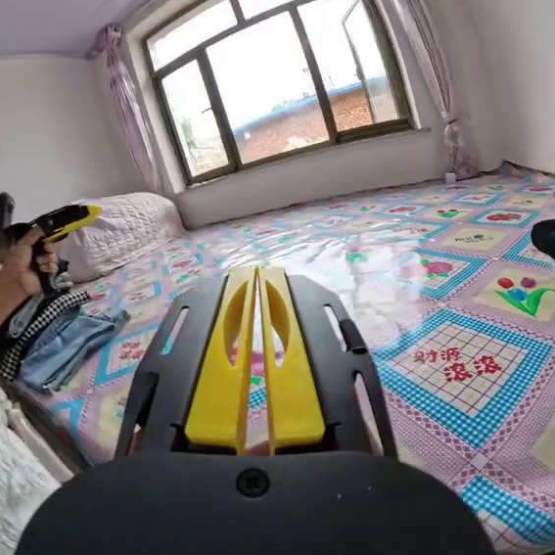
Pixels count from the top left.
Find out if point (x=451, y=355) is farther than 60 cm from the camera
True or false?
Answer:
false
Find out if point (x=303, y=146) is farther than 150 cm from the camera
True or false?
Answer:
true
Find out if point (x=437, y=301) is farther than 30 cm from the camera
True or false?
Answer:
true
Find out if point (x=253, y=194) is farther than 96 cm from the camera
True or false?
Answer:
true
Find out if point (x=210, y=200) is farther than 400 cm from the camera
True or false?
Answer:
false
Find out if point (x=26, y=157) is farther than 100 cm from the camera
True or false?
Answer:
true
